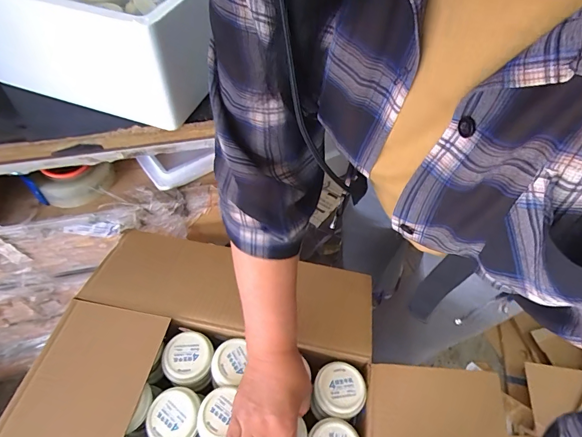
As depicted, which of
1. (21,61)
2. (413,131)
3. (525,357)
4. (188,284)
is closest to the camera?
(413,131)

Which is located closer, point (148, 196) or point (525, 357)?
point (148, 196)

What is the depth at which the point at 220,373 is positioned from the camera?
0.503 metres

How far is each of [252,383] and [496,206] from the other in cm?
33.0

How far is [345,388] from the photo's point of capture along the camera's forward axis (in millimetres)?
498

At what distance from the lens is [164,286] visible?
22.86 inches

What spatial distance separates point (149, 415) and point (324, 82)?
0.456 m

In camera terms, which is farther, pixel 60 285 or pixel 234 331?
pixel 60 285

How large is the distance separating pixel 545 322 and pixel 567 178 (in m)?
0.118

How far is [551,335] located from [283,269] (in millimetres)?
1152

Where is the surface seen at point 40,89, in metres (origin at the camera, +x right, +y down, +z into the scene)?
(-0.526, -0.270, 0.760)

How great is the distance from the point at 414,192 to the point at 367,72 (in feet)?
0.288

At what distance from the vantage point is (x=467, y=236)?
0.250m

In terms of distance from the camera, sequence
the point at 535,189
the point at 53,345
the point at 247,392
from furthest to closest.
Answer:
the point at 53,345, the point at 247,392, the point at 535,189

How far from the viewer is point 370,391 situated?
1.622 ft

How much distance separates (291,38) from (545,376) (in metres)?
1.279

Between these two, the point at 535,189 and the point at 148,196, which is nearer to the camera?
the point at 535,189

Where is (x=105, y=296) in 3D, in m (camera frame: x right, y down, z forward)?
(-0.282, 0.119, 0.550)

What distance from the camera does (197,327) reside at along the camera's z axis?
0.543m

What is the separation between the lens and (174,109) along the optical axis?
0.522 m

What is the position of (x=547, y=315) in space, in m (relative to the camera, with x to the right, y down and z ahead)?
(0.175, 0.066, 0.247)

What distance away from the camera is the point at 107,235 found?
0.651 meters

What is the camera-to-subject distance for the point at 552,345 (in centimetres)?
113.4
